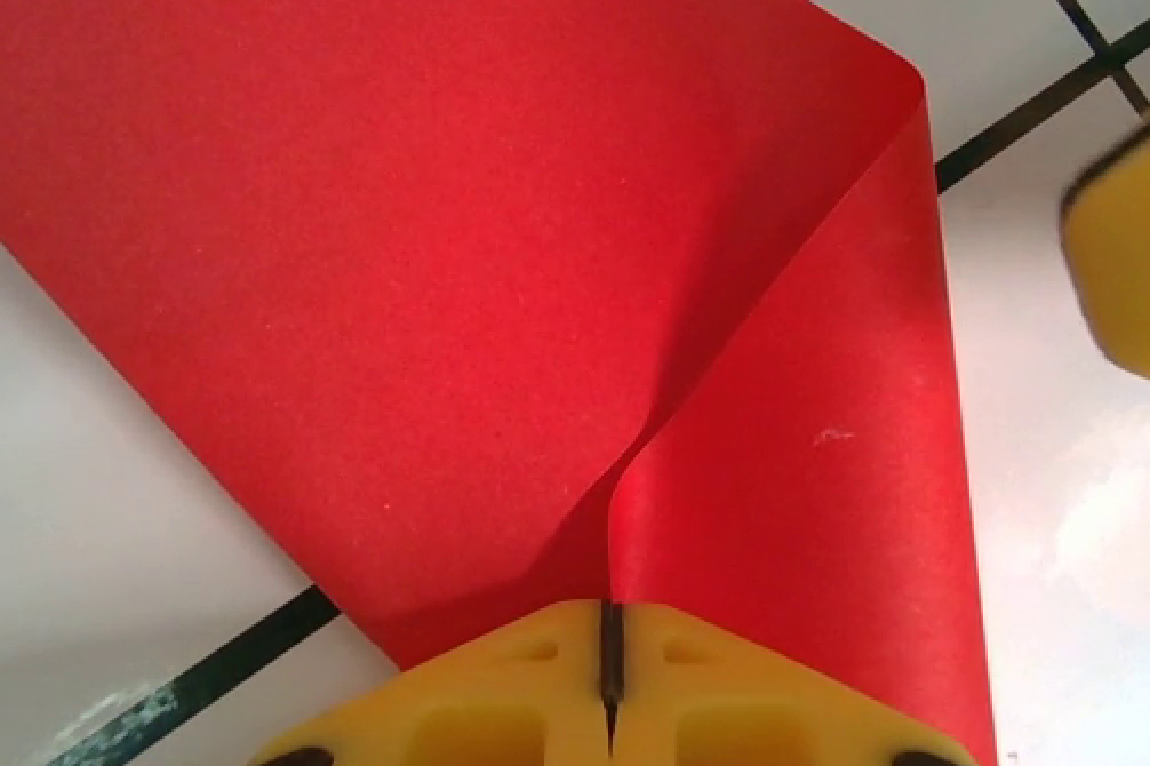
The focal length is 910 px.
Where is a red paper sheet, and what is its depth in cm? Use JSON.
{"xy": [382, 104], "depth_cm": 10.4}
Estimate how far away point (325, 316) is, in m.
0.10
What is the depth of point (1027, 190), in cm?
13.2
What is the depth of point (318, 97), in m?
0.10
